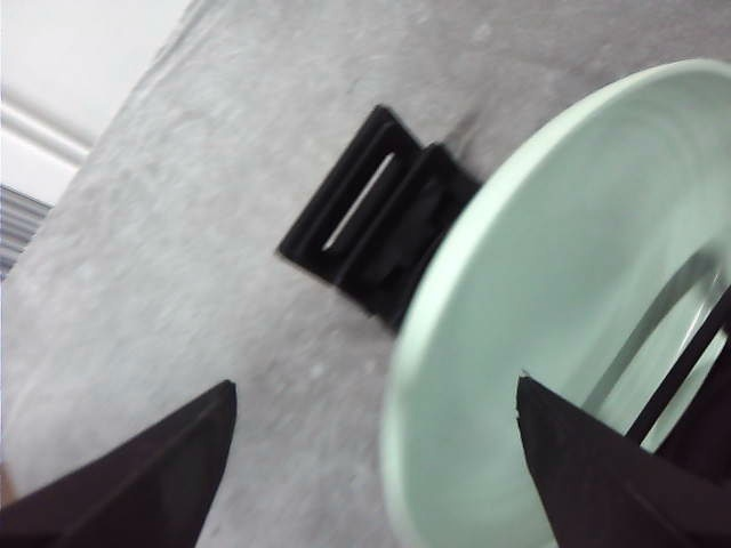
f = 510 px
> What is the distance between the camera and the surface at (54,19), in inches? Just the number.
44.3
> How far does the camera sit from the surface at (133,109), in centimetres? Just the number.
64.9
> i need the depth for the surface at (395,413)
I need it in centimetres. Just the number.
14.5
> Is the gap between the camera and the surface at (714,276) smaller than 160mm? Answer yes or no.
No
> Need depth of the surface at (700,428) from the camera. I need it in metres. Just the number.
0.240
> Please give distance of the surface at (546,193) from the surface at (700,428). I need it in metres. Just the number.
0.157
